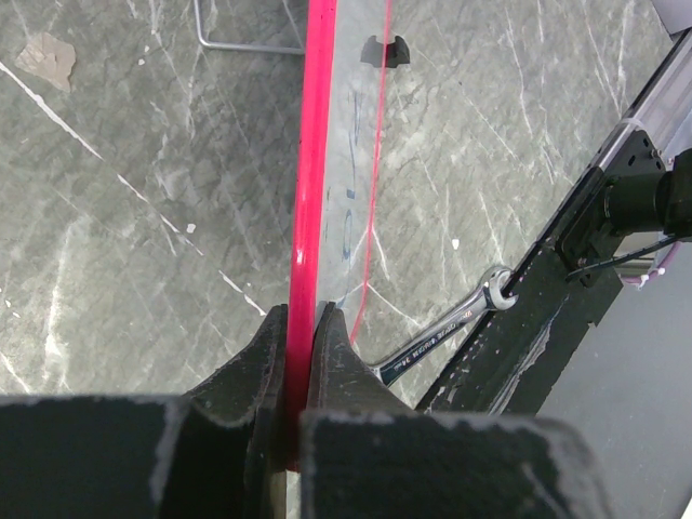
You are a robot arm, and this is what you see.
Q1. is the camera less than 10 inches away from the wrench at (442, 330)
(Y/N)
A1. N.

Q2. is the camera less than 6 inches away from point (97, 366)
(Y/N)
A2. N.

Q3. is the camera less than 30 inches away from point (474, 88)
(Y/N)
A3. Y.

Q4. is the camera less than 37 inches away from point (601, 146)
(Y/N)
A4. Y.

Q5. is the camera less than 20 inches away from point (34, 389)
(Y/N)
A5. Y.

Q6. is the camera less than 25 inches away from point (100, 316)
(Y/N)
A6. Y.

